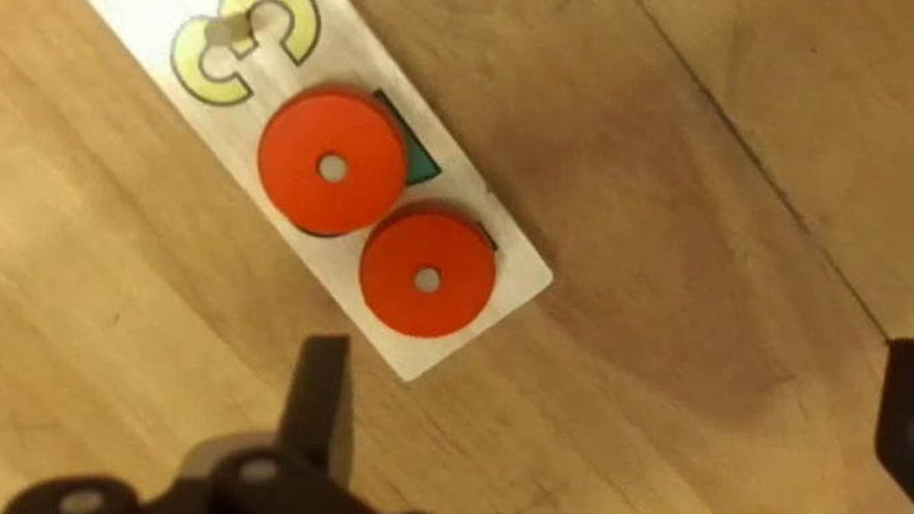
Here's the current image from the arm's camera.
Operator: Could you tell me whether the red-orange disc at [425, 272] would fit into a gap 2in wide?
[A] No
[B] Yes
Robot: [B]
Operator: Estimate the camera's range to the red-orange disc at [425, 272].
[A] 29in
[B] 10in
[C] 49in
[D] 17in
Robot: [B]
